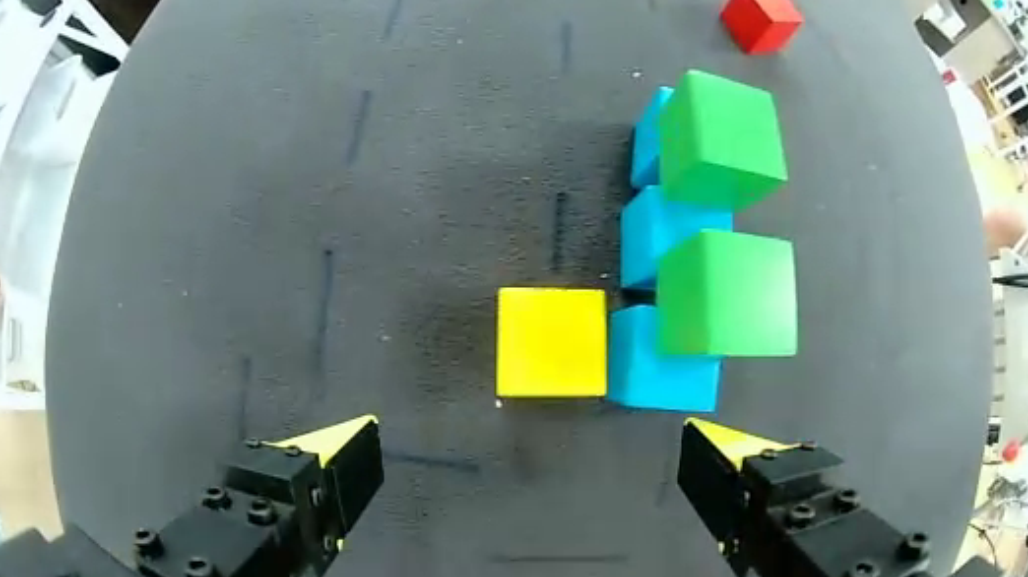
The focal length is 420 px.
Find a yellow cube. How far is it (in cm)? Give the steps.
Pixel: (552, 331)
Edges: (497, 342), (605, 342)
Apparent size = 605 - 497 = 108 px
True size ≈ 3.0 cm
Depth = focal length · true size / apparent size = 420 · 3.0 / 108 = 11.7 cm
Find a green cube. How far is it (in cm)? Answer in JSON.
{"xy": [727, 282], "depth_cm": 8.9}
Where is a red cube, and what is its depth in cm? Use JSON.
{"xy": [761, 18], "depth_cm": 15.6}
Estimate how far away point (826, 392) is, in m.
0.147
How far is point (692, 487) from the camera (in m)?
0.089
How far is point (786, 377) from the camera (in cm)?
14.7
